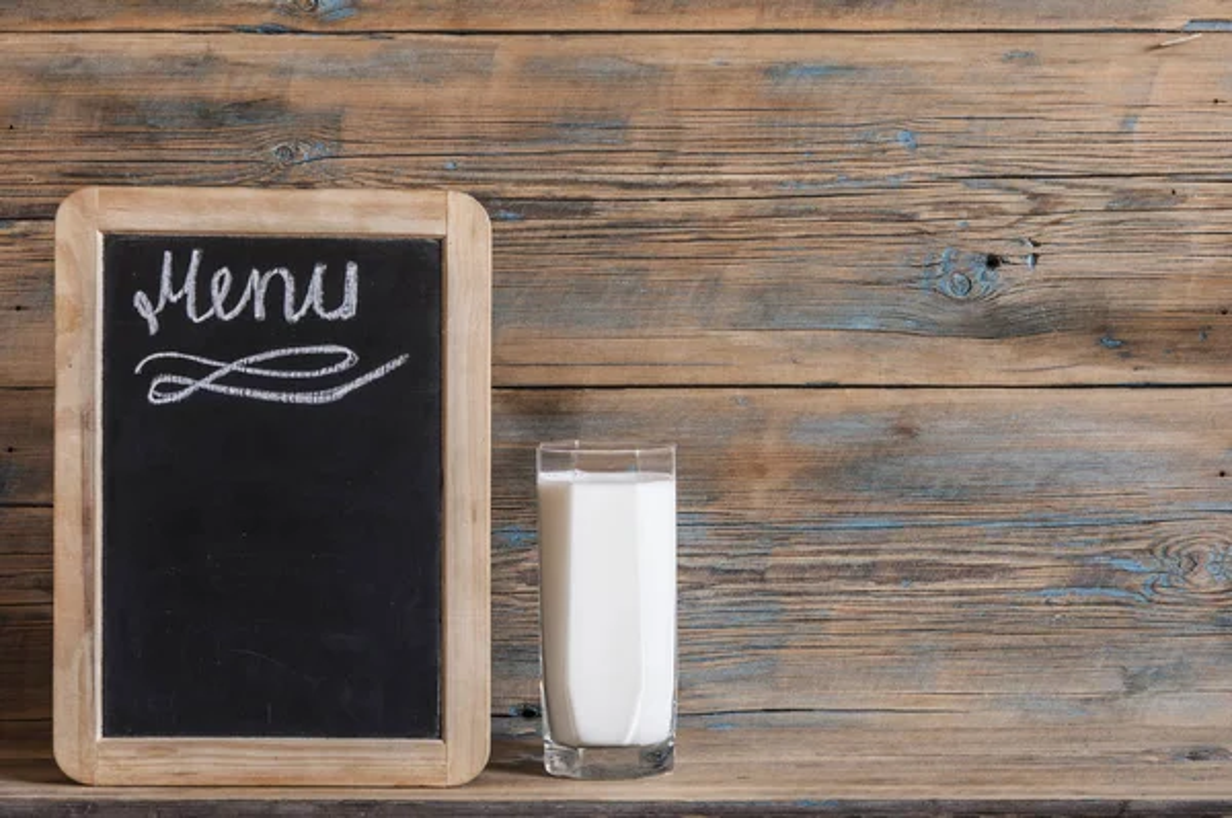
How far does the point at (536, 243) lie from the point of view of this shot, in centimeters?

Approximately 110.5 centimeters.

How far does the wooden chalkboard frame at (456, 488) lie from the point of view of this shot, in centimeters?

Approximately 100.3 centimeters.

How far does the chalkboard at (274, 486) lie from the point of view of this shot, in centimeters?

Approximately 100.1 centimeters.

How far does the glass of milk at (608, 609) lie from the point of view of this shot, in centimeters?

Approximately 100.1 centimeters.

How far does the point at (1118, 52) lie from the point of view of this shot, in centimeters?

Approximately 110.5 centimeters.

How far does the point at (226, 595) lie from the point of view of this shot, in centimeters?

Approximately 99.7 centimeters.

